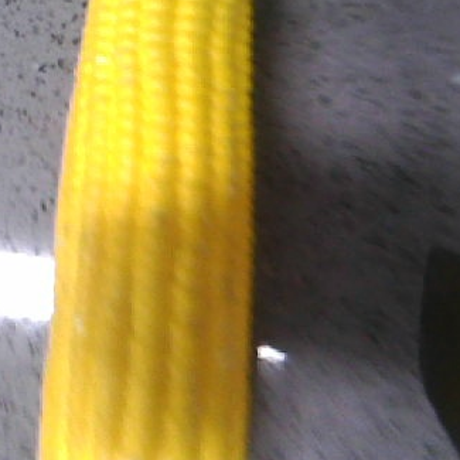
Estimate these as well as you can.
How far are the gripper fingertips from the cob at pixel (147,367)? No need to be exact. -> Around 41 mm
